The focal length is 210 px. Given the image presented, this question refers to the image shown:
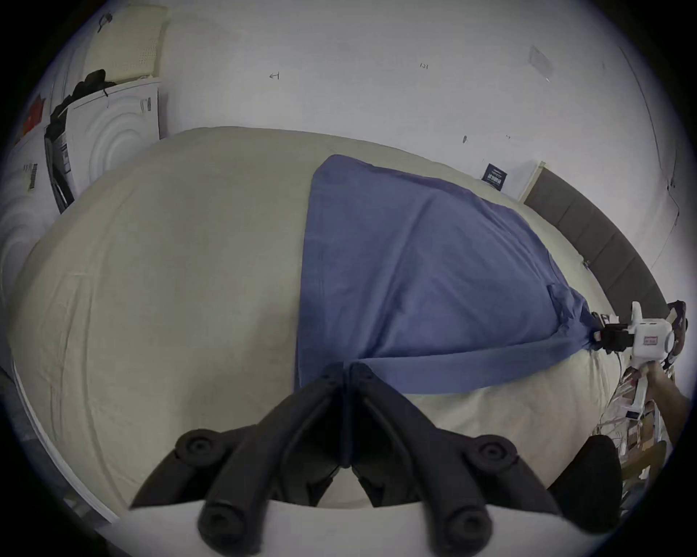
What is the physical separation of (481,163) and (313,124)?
3.068ft

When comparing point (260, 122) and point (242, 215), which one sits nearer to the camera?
point (242, 215)

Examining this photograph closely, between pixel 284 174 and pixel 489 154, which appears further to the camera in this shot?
pixel 489 154

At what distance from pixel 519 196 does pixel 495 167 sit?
0.33 m

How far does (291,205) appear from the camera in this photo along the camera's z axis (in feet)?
0.86

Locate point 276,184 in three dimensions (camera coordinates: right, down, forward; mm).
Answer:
(-118, -154, 298)

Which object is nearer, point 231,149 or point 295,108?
point 231,149

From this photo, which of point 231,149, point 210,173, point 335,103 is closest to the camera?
point 210,173

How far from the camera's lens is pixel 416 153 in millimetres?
887

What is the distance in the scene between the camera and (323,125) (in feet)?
2.56

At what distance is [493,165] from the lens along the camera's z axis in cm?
89.2

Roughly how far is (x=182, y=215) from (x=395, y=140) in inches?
38.42

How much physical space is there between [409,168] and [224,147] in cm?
55.5

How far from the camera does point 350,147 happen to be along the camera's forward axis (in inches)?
24.84

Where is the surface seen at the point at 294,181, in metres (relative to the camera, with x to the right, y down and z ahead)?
(-0.093, -0.168, 0.318)

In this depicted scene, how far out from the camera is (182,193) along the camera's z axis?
24.0 centimetres

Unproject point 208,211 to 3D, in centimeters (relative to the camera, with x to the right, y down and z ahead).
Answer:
(-18.3, -8.8, 21.9)

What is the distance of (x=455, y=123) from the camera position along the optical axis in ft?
2.47

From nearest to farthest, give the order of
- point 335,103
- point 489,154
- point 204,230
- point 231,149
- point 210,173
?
1. point 204,230
2. point 210,173
3. point 231,149
4. point 335,103
5. point 489,154

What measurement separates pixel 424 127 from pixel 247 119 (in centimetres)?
86.1

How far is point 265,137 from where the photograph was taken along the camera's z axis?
563 mm

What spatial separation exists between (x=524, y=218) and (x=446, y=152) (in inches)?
20.73

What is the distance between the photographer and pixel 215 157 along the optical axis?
35.8 cm
